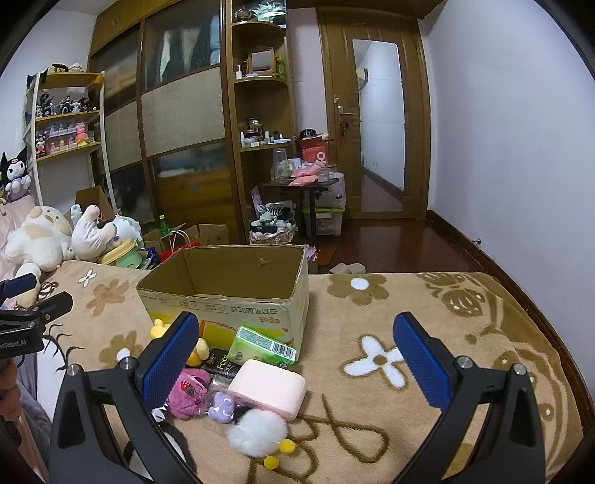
Query: Checking: how far is the spot at pixel [386, 129] from my camera right now?
Result: 165.2 centimetres.
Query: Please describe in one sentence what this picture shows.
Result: The picture shows a gripper over a bed with a patterned blanket, on which an open cardboard box and several small items rest, with plush toys, shelves, a wardrobe and a mirrored door in the background.
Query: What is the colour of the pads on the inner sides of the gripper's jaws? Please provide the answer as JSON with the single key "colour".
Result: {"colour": "blue"}
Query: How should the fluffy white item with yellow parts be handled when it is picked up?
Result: It should be grasped gently around its fluffy body, without pulling on the yellow parts.
